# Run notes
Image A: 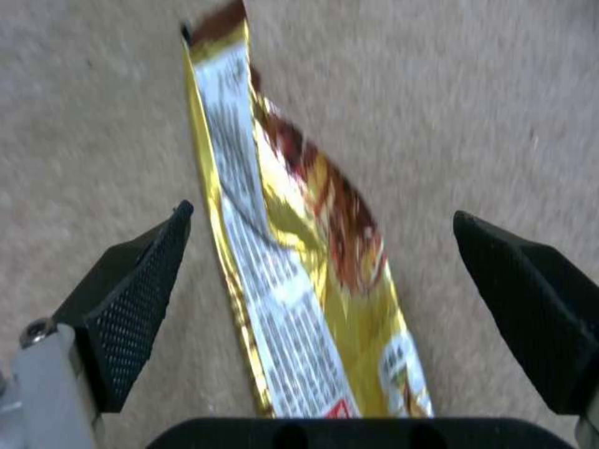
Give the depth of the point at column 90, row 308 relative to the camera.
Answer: Around 7.1 cm
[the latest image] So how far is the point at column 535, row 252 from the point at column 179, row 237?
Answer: Around 11.5 cm
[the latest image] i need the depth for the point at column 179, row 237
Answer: Around 11.0 cm
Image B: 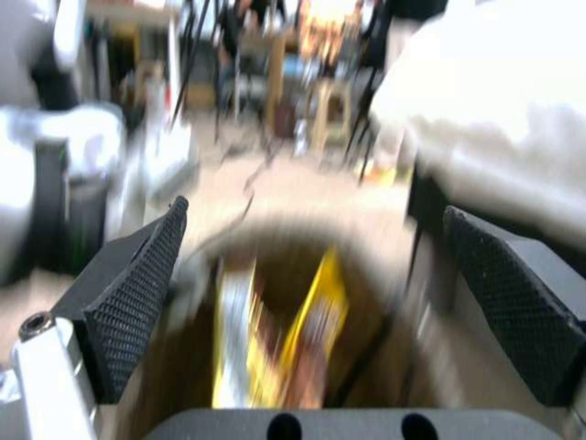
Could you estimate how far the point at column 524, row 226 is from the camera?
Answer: Around 46.6 cm
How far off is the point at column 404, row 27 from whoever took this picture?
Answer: Around 157.4 cm
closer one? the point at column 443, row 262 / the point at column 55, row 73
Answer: The point at column 443, row 262
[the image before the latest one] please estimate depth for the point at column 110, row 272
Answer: Around 8.2 cm
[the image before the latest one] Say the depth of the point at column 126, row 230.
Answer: Around 16.4 cm
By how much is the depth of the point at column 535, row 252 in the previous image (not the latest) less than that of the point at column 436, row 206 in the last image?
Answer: 57.2 cm
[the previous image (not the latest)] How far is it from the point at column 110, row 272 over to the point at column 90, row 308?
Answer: Around 1.3 cm
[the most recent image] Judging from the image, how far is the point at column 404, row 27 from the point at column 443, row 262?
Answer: Around 124.5 cm
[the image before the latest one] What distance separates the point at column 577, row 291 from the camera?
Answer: Around 7.7 cm
